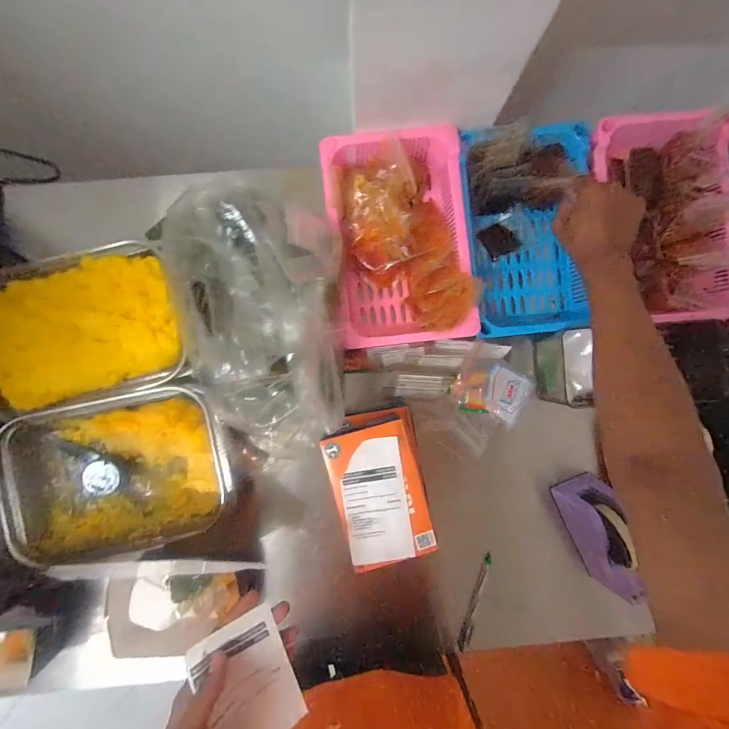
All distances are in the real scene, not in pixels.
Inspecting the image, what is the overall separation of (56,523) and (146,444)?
0.179m

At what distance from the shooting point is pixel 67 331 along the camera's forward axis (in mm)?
489

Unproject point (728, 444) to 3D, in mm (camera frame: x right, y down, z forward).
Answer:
(527, 116, 511)

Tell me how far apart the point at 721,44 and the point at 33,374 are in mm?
1191

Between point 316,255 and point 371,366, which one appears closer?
point 316,255

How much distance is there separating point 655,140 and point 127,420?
88.0 cm

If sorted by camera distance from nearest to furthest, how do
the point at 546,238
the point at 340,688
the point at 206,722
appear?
1. the point at 206,722
2. the point at 340,688
3. the point at 546,238

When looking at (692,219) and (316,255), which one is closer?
(316,255)

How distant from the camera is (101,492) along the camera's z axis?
510 millimetres

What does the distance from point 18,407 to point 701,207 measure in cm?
101.7

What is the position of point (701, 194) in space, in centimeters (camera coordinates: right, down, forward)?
(48.4, -24.4, 50.6)

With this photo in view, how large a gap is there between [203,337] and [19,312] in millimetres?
251

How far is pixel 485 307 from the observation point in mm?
573

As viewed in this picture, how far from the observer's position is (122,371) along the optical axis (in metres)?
0.512

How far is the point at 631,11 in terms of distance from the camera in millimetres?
650

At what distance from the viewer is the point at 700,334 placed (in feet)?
1.652

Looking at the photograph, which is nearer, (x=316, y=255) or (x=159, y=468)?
(x=316, y=255)

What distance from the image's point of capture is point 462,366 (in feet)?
1.676

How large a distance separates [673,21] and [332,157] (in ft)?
2.233

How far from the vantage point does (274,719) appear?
323 mm

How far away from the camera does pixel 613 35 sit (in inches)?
27.00

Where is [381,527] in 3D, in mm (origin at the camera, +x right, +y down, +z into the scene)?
(21, 204, 439)

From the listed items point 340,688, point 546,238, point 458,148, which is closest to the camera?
point 340,688
